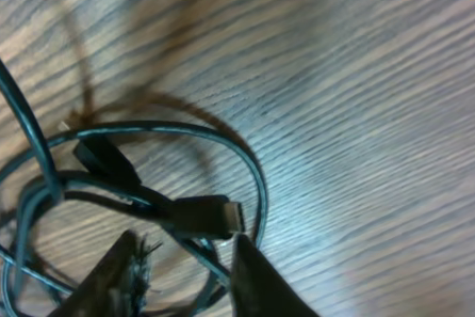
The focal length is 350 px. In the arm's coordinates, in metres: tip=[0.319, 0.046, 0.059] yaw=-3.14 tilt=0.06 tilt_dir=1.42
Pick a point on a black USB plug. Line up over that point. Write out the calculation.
Black USB plug: at (208, 219)
Where the gripper would land: (193, 230)
Offset right in the picture ≈ 0.004 m
Offset up in the picture ≈ 0.007 m
Picture right, in the arm's axes = (cos(yaw), sin(yaw)) = (cos(-3.14), sin(-3.14)) = (-1.000, -0.002)
Picture up, in the arm's axes = (-sin(yaw), cos(yaw)) = (0.002, -1.000)
Move = offset right * picture right + offset up * picture up = 0.004 * (-1.000, -0.002) + 0.007 * (0.002, -1.000) = (-0.004, -0.007) m
Goal = tip + move = (0.319, 0.046) + (-0.004, -0.007) = (0.315, 0.039) m
Length of the move = sqrt((-0.004)^2 + (-0.007)^2) = 0.008 m
Lined up before the move (within 0.02 m)? 0.008 < 0.02, so yes
